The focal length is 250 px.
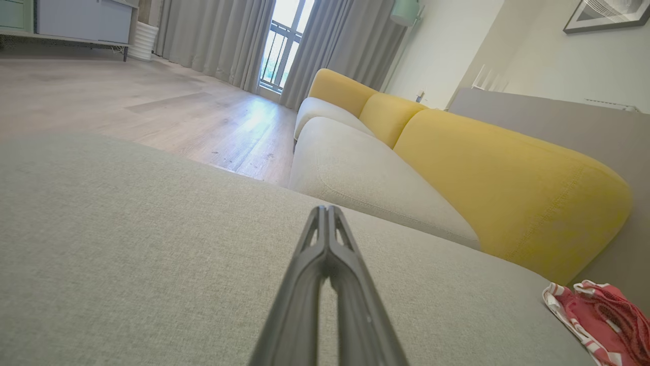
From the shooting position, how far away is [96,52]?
212.0 cm

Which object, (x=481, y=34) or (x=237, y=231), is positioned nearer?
(x=237, y=231)

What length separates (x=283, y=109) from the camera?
3.274m

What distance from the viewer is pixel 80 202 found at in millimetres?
226

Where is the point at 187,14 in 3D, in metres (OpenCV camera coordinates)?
(-1.677, -2.196, 2.948)

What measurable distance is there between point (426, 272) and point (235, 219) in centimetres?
26.1

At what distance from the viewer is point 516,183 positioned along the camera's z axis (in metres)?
0.748

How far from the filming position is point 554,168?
671 millimetres

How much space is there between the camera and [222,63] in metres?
3.235

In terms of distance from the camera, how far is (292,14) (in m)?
3.221

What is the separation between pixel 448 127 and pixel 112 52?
309.2cm

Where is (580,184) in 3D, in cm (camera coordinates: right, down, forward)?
(67.4, -2.3, 62.3)

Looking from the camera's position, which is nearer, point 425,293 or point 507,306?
point 425,293

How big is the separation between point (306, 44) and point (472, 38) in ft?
6.997

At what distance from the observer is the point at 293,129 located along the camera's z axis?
2.474 m

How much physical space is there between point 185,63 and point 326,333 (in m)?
3.926

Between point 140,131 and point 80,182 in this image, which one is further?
point 140,131
